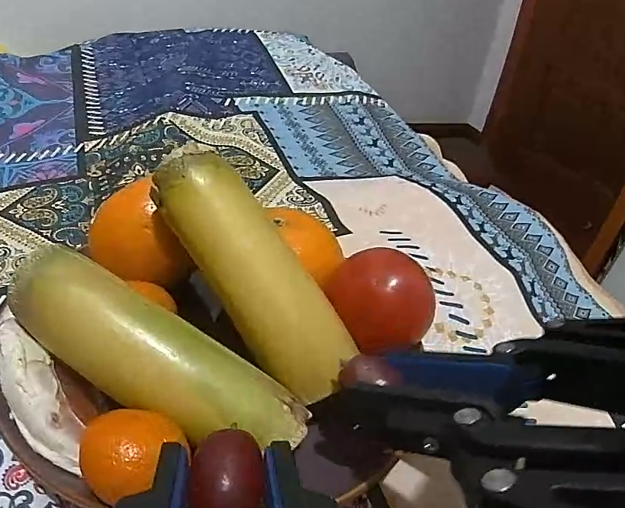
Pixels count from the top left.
> The small dark red oval grape seen at 225,489 is how far from the camera? [inches] No need to be exact.
around 4 inches
> Estimate the real-world distance between the small orange mandarin seen at 126,454 and the round dark brown plate seen at 370,477. [inches] No need to be exact.
around 3 inches
> Can you tell how far the round dark brown plate seen at 370,477 is from the camera? [inches] No need to be exact.
around 6 inches
> Depth of the surface at 57,472 from the viewer? [inches] No need to be exact.
around 5 inches
